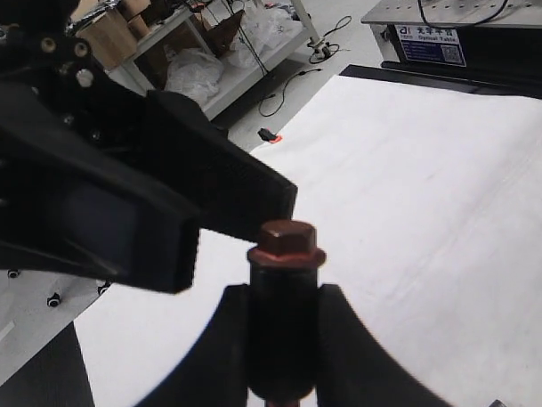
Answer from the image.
**Question:** Estimate how far from the lens the sleeve at pixel <282, 345> is. Give it in centimeters. Digits only.
**Answer:** 10.5

**Question:** Can you tell how far the bolt at pixel <287, 242> is from the camera (centimeters)? Digits only.
**Answer:** 10.6

**Question:** Depth check: which is nearer the camera, the point at <231, 28> or the point at <379, 314>?
**Answer:** point at <379, 314>

**Question:** The bolt at pixel <287, 242> is how far from the sleeve at pixel <282, 345> (centimeters)? Digits only.
**Answer:** 2.4

**Question:** Identify whichever of the point at <530, 19> and the point at <7, 366> lies farther from the camera.
**Answer:** point at <7, 366>

**Question:** Depth to the point at <282, 13>, please. Give it in centimeters. Digits only.
**Answer:** 252.4

**Question:** Which of the point at <75, 292> and the point at <283, 290> is at the greater distance from the camera?
**Answer:** point at <75, 292>

